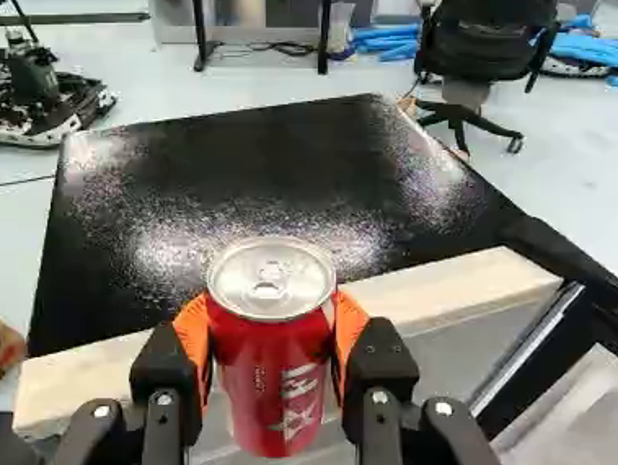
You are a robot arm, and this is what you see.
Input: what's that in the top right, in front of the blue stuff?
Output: an office chair
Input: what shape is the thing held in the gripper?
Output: a cylinder
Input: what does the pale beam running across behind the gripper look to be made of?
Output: wood
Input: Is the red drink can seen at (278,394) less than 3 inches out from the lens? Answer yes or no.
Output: No
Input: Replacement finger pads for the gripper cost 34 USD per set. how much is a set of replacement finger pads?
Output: A set costs 34 USD.
